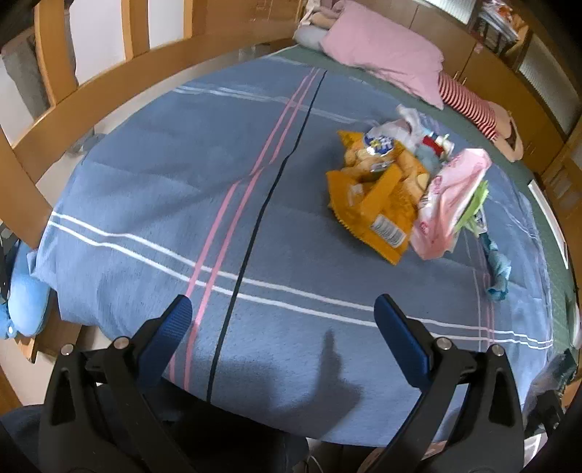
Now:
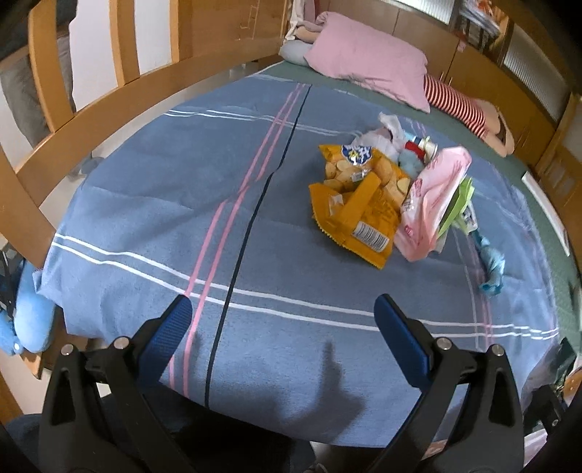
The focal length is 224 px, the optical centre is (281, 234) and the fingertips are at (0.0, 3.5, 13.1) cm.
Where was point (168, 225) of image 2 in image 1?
[174, 206]
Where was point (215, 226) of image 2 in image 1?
[225, 209]
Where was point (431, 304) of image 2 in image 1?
[438, 305]
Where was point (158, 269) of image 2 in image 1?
[161, 254]
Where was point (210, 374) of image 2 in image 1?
[215, 369]
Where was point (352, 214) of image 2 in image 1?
[373, 206]
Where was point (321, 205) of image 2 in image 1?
[340, 194]
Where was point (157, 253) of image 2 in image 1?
[161, 235]
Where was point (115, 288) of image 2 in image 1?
[113, 273]
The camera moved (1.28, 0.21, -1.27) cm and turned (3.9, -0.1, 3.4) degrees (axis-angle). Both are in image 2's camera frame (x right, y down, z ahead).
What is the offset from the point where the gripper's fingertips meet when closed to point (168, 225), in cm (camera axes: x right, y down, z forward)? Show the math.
Same point in image 1: (174, 206)
Lens distortion: small
Without the rotation = (174, 206) rotated by (-3.9, 0.1, -3.4) degrees = (174, 228)
Shift in x = 174 − 168 = 6 px, too small to triangulate
Estimated depth ≈ 20.3 cm
Right of the camera ≈ -11.3 cm
Down from the camera ≈ -0.8 cm
Offset = (right, down, depth) − fingertips = (-11.3, -0.8, 20.3) − (0.0, 3.5, 13.1) = (-11.3, -4.3, 7.2) cm
Would the fingertips close on that exact spot? no
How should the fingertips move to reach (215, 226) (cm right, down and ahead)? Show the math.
Same point in image 1: (225, 209)
Lens distortion: small
Without the rotation = (225, 209) rotated by (-3.9, 0.1, -3.4) degrees = (225, 228)
Shift in x = 225 − 215 = 10 px
Pixels from centre = 225 − 281 = -56 px
Depth = (focal length × move right − pixels from centre × move ahead) / shift = (224 × 1.28 − (-56) × (-1.27)) / 10 = (286.72 − 71.12) / 10 = 215.6 / 10 = 21.6 cm
Right of the camera ≈ -6.6 cm
Down from the camera ≈ -0.8 cm
Offset = (right, down, depth) − fingertips = (-6.6, -0.8, 21.6) − (0.0, 3.5, 13.1) = (-6.6, -4.3, 8.5) cm
Would the fingertips close on that exact spot? no
